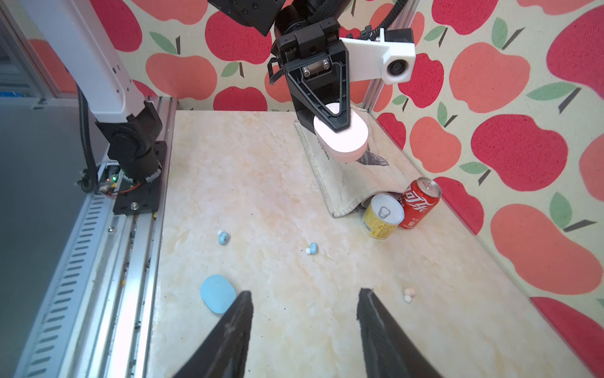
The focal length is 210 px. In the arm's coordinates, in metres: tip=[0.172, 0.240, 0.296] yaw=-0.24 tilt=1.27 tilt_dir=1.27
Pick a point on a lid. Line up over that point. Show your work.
Lid: at (387, 208)
Going straight down, the gripper lands at: (264, 377)
Offset right in the picture: about 0.225 m
Offset up in the picture: about 0.262 m
Picture right, in the arm's axes = (cos(yaw), sin(yaw)) = (cos(-0.24), sin(-0.24)) = (0.971, -0.238)
Picture up, in the arm's axes = (-sin(yaw), cos(yaw)) = (0.238, 0.971)
Move = offset right * picture right + offset up * picture up = 0.225 * (0.971, -0.238) + 0.262 * (0.238, 0.971) = (0.281, 0.201) m
New position = tip + move = (0.172, 0.240) + (0.281, 0.201) = (0.453, 0.441) m
Length of the move = sqrt(0.281^2 + 0.201^2) = 0.345 m
Already lined up (within 0.02 m)? 0.345 >= 0.02, so no
